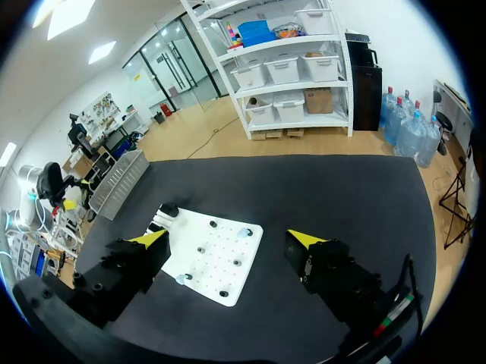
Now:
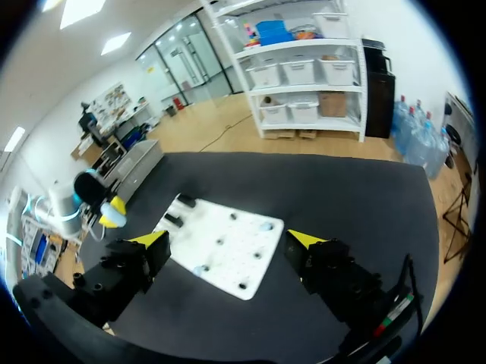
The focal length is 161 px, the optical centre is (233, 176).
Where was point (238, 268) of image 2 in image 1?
[220, 276]
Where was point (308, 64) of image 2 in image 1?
[292, 62]
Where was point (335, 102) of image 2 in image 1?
[321, 99]
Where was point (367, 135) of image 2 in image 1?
[355, 129]
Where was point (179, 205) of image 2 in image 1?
[163, 215]
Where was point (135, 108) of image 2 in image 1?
[124, 117]
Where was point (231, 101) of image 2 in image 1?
[218, 105]
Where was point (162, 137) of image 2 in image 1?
[151, 145]
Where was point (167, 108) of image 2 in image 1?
[155, 115]
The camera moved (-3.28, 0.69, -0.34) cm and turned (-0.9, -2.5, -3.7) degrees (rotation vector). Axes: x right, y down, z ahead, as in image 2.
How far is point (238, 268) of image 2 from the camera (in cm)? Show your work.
Match in image 1: (220, 276)
Lens distortion: too large to triangulate
Depth ≈ 24.7 cm
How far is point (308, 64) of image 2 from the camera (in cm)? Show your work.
Match in image 1: (292, 62)
Lens distortion: too large to triangulate
Depth ≈ 96.7 cm
